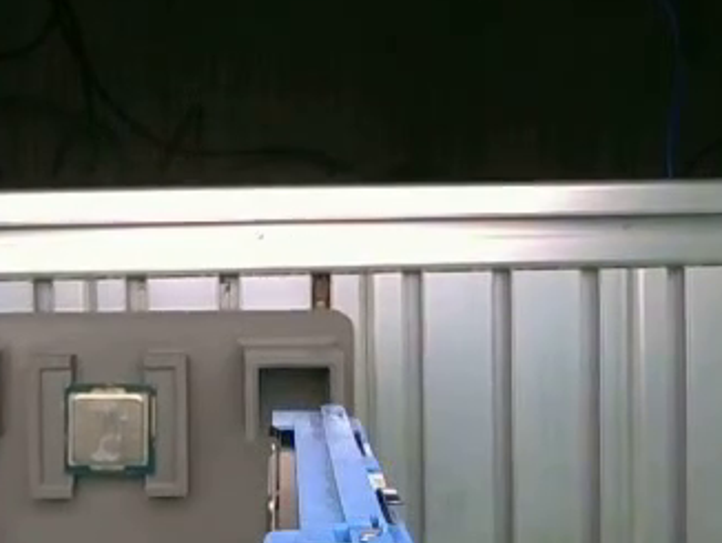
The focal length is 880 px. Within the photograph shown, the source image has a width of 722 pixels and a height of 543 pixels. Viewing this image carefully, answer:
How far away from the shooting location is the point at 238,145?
3.928ft

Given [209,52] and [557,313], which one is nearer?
[557,313]

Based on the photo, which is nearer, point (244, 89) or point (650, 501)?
point (650, 501)

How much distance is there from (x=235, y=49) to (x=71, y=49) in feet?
0.733

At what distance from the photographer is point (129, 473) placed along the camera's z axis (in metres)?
0.355

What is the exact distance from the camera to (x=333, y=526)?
154 millimetres

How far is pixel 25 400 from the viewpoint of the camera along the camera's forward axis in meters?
0.352

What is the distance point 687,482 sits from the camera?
408 mm

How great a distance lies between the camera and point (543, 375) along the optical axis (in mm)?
397

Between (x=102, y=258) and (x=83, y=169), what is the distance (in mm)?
855

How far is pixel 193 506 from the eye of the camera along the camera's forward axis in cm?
36.6

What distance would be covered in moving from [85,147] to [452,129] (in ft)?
1.672

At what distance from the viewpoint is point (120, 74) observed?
3.842 feet

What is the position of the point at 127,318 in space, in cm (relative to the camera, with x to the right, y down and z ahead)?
(-9.8, 2.0, 36.2)

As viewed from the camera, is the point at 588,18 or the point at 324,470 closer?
the point at 324,470

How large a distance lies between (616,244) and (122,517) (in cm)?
24.5

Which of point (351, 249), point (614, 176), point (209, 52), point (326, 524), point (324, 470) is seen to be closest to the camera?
point (326, 524)

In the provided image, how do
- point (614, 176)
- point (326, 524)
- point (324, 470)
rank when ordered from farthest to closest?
1. point (614, 176)
2. point (324, 470)
3. point (326, 524)

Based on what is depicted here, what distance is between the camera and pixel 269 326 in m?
0.368

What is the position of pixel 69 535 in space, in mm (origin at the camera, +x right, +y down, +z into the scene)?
(-123, 111, 360)

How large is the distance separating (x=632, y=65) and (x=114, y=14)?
731 millimetres

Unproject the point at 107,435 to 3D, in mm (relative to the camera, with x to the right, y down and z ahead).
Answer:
(-104, 67, 351)

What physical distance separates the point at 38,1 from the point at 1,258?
0.914 meters
